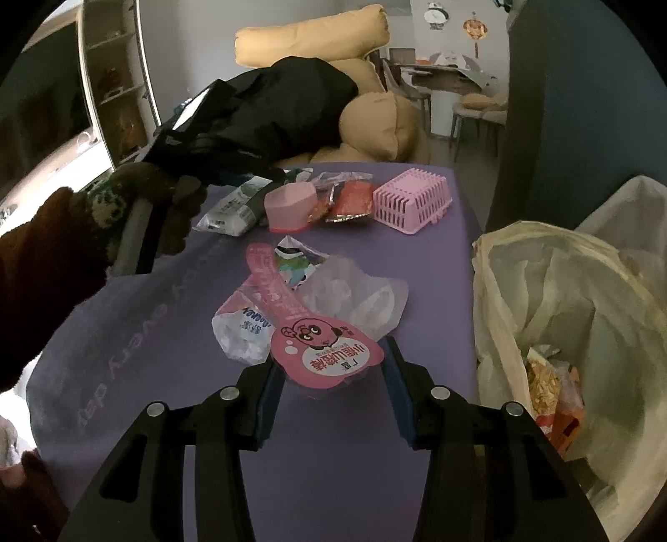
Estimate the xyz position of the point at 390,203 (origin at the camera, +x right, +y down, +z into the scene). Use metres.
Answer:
(0.054, -0.073, 0.237)

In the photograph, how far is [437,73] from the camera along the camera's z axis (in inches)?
67.60

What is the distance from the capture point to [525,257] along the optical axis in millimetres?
198

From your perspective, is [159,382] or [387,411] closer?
[387,411]

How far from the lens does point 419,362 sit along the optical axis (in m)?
0.143

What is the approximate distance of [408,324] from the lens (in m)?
0.164

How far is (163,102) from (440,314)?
7.388 ft

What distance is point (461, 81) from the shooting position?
1605 mm

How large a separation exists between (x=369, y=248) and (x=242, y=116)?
1.930 feet

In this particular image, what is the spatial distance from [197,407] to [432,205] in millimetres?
252

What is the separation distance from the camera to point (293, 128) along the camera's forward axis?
0.504 m

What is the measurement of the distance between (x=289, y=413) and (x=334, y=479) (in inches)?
1.85

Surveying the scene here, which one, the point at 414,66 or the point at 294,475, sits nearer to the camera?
the point at 294,475

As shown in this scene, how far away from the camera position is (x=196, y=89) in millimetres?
1459

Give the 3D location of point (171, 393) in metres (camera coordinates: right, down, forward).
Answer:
(-0.118, 0.082, 0.146)

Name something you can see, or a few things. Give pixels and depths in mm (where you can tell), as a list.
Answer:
- pink lid (292,204): 251 mm
- pale bag (563,316)
- pink snack package (321,350): 106 mm
- pink slotted basket (413,199): 221 mm

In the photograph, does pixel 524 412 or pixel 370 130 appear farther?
pixel 370 130

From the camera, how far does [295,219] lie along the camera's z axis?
261 millimetres
